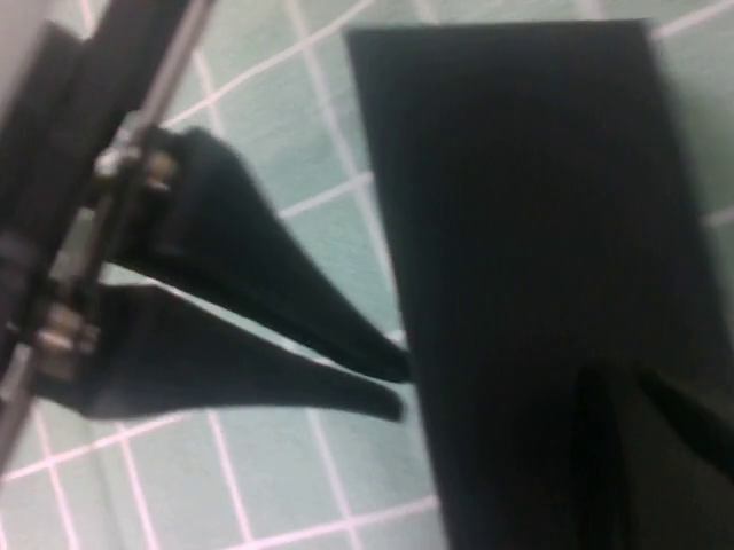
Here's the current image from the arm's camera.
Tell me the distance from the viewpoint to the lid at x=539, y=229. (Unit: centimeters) 18.6cm
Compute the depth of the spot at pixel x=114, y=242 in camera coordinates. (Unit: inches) 5.1in
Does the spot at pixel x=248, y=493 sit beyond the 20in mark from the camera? no
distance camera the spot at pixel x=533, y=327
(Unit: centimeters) 18.3cm
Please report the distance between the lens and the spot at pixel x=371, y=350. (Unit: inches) 6.6in
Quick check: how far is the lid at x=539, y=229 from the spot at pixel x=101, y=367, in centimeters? 11.4cm
